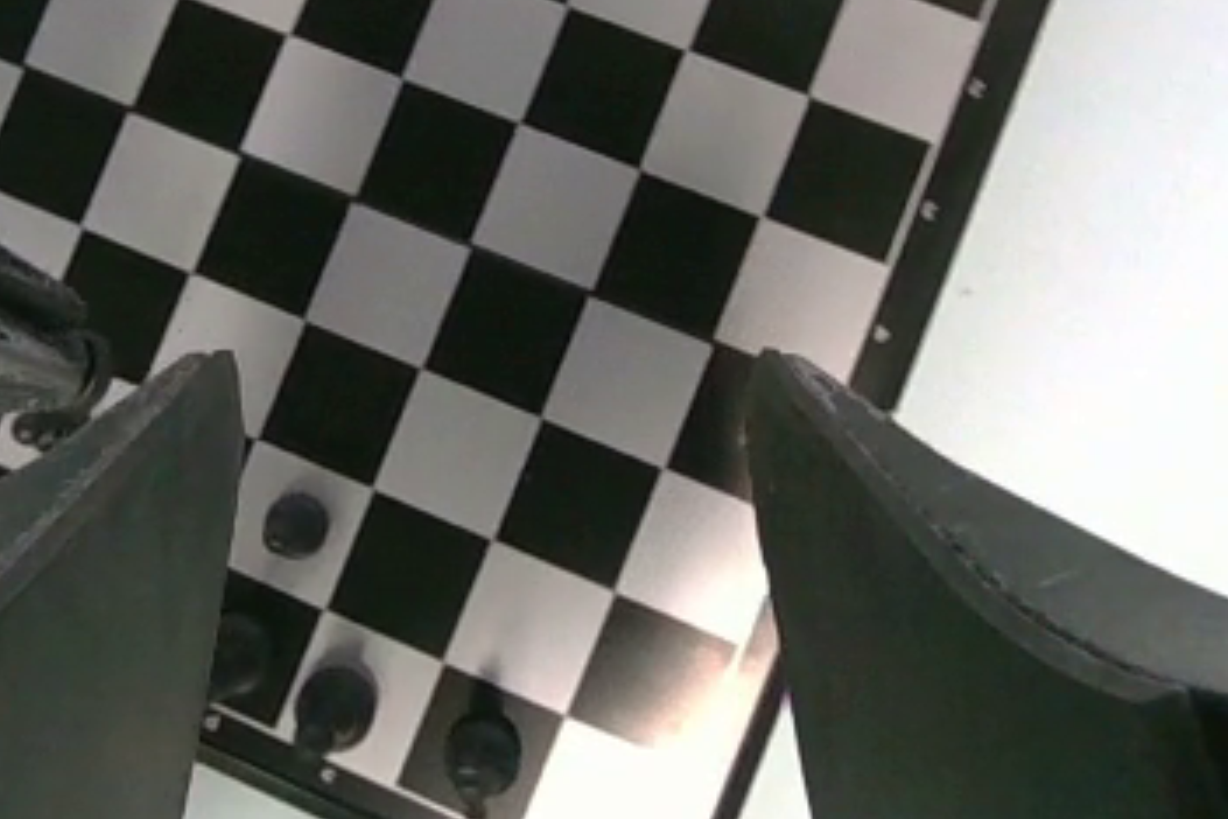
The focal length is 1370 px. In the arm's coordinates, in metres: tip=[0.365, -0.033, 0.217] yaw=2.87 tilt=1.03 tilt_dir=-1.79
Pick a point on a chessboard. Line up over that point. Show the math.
Chessboard: at (467, 43)
Where the gripper would land: (562, 401)
Error right in the picture ≈ -0.023 m
Error up in the picture ≈ 0.087 m
Picture right, in the arm's axes = (cos(yaw), sin(yaw)) = (cos(2.87), sin(2.87)) = (-0.963, 0.268)
Picture up, in the arm's axes = (-sin(yaw), cos(yaw)) = (-0.268, -0.963)
Move = error right * picture right + error up * picture up = -0.023 * (-0.963, 0.268) + 0.087 * (-0.268, -0.963) = (-0.001, -0.090) m
Goal = tip + move = (0.365, -0.033) + (-0.001, -0.090) = (0.364, -0.123) m
Length of the move = sqrt((-0.001)^2 + (-0.090)^2) = 0.090 m
Lined up already (within 0.02 m)? 0.090 >= 0.02, so no
